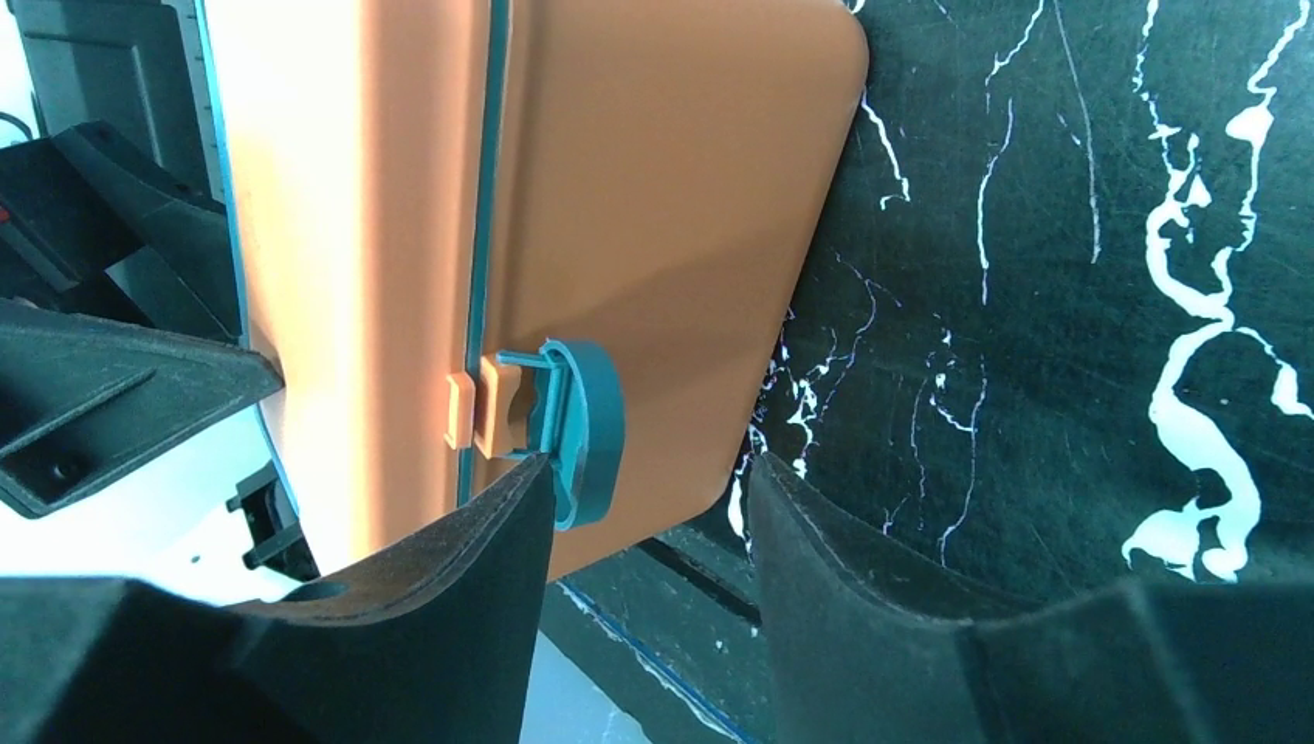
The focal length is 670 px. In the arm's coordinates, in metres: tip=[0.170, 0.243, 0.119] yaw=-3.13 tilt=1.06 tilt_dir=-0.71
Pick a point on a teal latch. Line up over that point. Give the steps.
Teal latch: at (577, 417)
Spot straight below the gripper: (919, 385)
Error right in the picture ≈ -0.021 m
Error up in the picture ≈ 0.006 m, ignoring height (the point only appears below the landing spot because of the viewpoint)
Picture right, in the arm's axes = (cos(yaw), sin(yaw)) = (cos(-3.13), sin(-3.13)) = (-1.000, -0.012)
Picture up, in the arm's axes = (-sin(yaw), cos(yaw)) = (0.012, -1.000)
Move = error right · picture right + error up · picture up = -0.021 · (-1.000, -0.012) + 0.006 · (0.012, -1.000) = (0.021, -0.006) m
New position = tip + move = (0.170, 0.243) + (0.021, -0.006) = (0.191, 0.237) m
Distance to move = √(0.021² + (-0.006)²) = 0.022 m
Lined up to begin with (within 0.02 m)? 0.022 ≥ 0.02, so no
